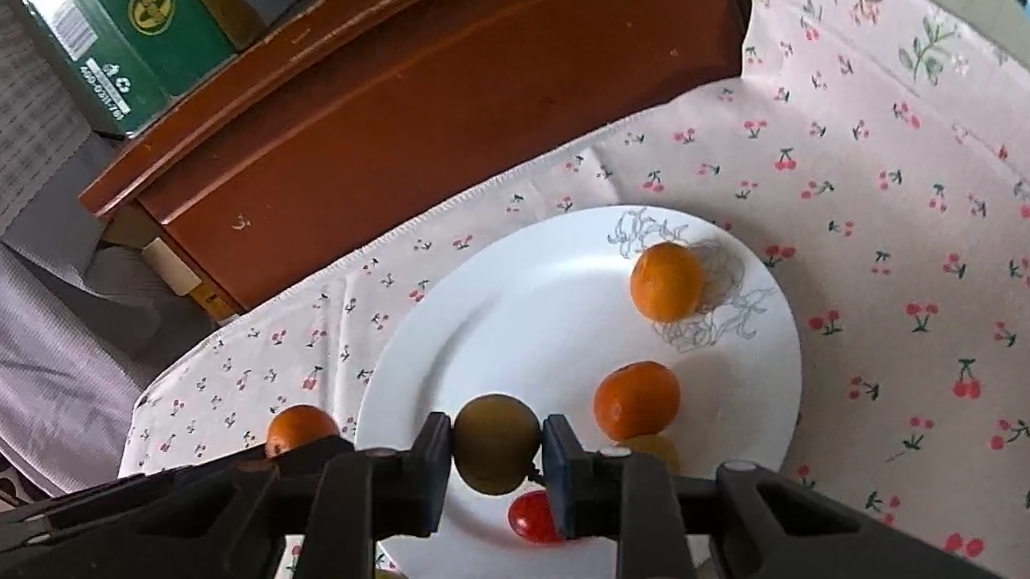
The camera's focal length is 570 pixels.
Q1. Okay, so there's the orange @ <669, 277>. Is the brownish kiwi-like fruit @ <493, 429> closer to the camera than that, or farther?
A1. closer

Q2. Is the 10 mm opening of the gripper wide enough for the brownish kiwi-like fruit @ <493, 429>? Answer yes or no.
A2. No.

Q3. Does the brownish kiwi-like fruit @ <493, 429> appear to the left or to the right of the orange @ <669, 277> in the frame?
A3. left

